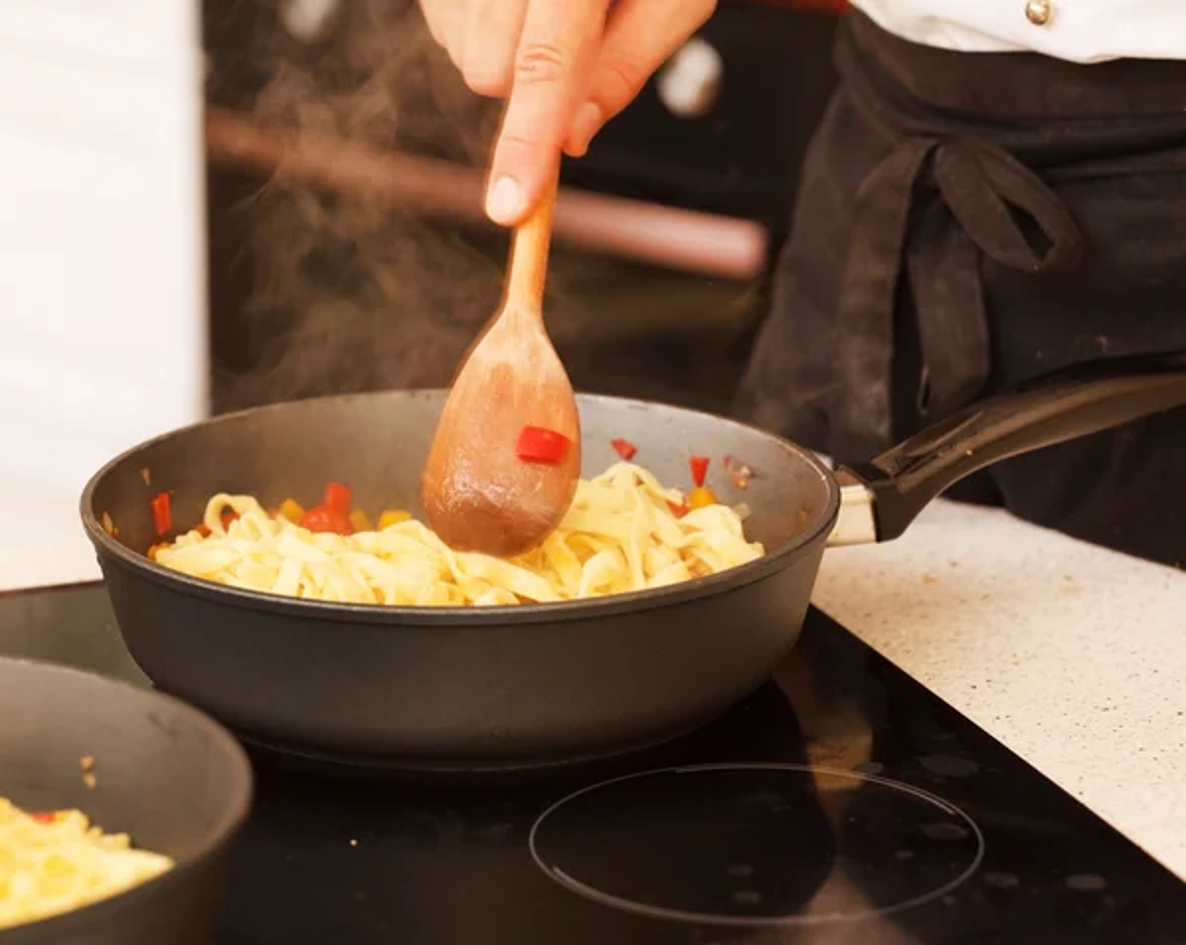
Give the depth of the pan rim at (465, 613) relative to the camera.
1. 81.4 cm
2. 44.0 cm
1
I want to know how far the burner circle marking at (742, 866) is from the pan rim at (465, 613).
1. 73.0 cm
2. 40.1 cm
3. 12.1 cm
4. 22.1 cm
3
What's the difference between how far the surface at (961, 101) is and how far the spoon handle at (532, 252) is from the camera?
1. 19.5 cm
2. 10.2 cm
1
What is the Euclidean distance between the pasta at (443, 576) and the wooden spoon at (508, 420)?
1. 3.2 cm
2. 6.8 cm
2
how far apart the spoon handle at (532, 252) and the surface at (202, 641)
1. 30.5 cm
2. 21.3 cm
2
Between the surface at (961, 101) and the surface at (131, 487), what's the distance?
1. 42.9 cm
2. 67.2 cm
1
